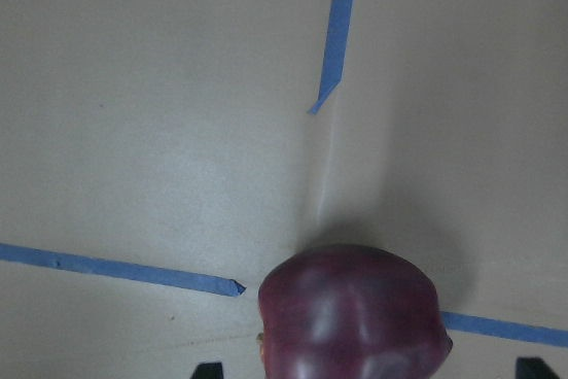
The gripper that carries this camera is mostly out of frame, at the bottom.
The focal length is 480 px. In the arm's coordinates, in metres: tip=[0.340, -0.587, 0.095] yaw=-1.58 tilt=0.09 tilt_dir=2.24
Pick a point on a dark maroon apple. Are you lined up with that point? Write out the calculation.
Dark maroon apple: at (350, 338)
Spot straight below the gripper: (366, 327)
Offset right in the picture ≈ -0.007 m
Offset up in the picture ≈ -0.004 m
Picture right, in the arm's axes = (cos(yaw), sin(yaw)) = (cos(-1.58), sin(-1.58)) = (-0.009, -1.000)
Picture up, in the arm's axes = (-sin(yaw), cos(yaw)) = (1.000, -0.009)
Move = offset right × picture right + offset up × picture up = -0.007 × (-0.009, -1.000) + (-0.004) × (1.000, -0.009) = (-0.004, 0.007) m
Goal = tip + move = (0.340, -0.587) + (-0.004, 0.007) = (0.336, -0.580) m
Distance to move = √((-0.004)² + 0.007²) = 0.008 m
Lined up (within 0.02 m)? 0.008 < 0.02, so yes
